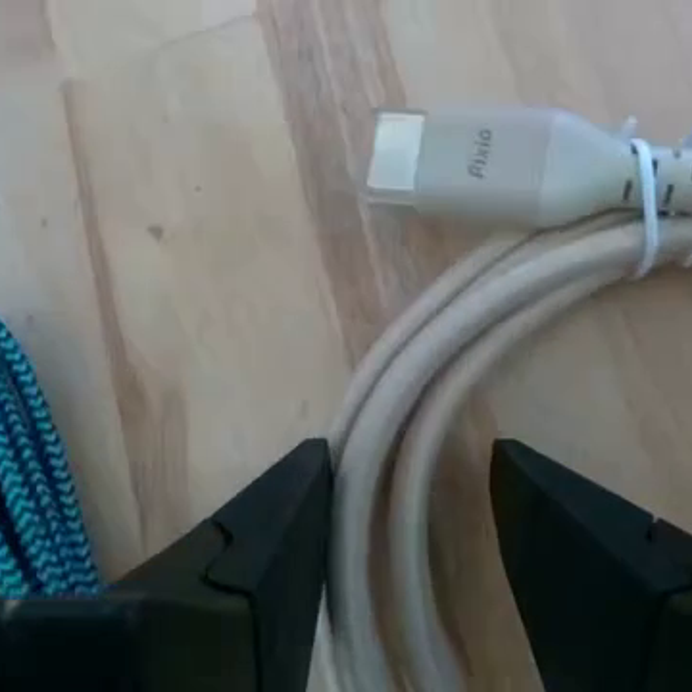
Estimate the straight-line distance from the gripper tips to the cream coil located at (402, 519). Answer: Roughly 14 mm.
